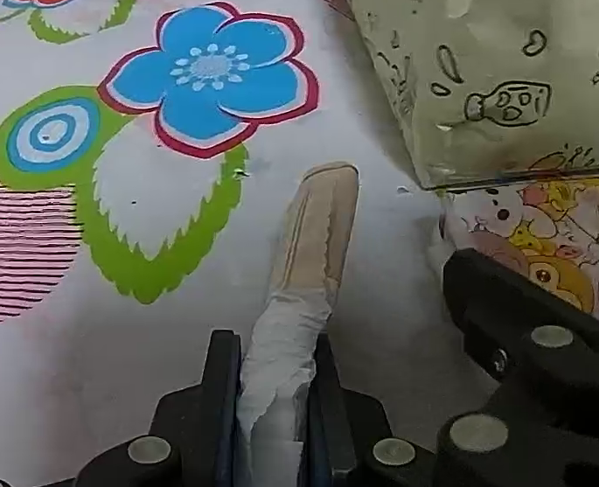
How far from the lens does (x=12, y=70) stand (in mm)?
207

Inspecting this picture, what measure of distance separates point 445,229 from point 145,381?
0.085 meters

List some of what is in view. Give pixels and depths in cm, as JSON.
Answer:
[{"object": "box", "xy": [590, 17], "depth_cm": 10.8}, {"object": "flowered bedsheet", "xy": [83, 139], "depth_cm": 18.0}]

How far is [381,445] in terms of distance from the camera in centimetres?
8.1

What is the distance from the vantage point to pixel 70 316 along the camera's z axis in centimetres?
13.9

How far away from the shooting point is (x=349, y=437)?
83mm

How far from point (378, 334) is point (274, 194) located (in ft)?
0.180

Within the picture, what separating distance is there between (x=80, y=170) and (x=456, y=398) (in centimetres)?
13.7

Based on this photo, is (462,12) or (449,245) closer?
(462,12)

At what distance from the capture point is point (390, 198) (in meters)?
0.164

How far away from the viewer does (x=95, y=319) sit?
13.9 centimetres

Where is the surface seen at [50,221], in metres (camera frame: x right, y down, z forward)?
(-0.079, -0.006, 0.158)

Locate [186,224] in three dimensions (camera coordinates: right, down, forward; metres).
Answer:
(-0.034, -0.006, 0.158)

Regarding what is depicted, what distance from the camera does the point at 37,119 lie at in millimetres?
187

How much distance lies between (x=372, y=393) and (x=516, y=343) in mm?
48

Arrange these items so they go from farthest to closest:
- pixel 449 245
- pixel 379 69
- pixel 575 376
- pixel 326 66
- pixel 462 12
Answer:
1. pixel 326 66
2. pixel 379 69
3. pixel 449 245
4. pixel 462 12
5. pixel 575 376

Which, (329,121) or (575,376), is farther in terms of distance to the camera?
(329,121)

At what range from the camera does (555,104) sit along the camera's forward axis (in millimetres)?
130
